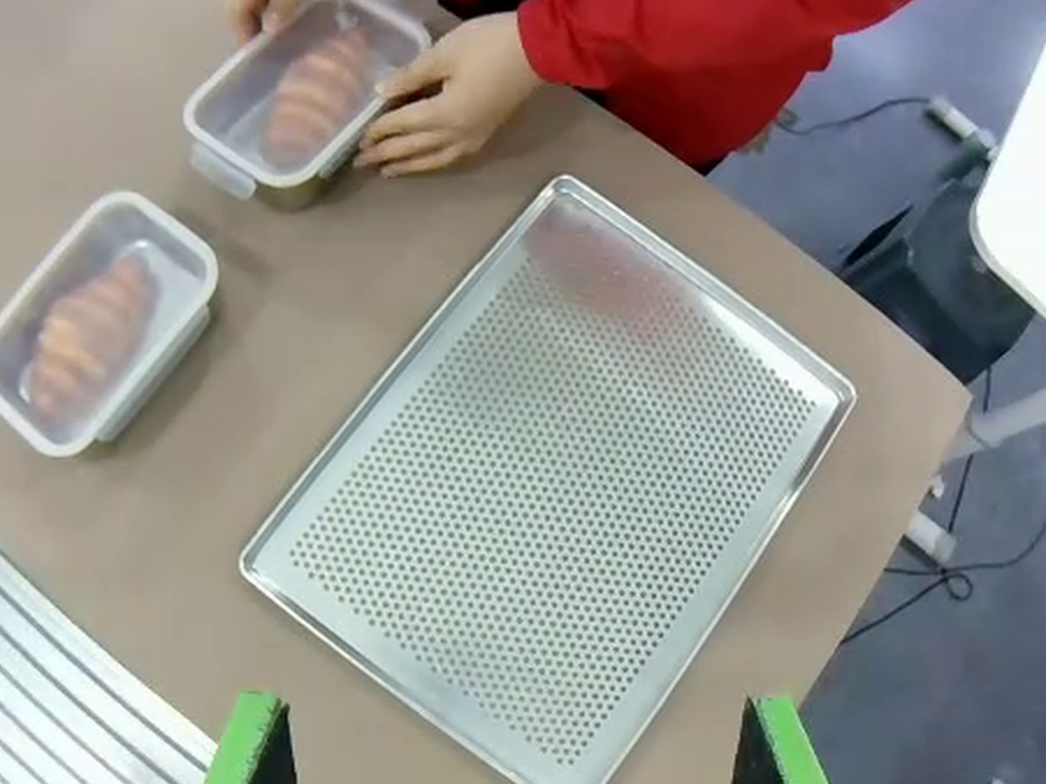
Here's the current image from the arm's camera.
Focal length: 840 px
the perforated metal tray_width	0.310 metres
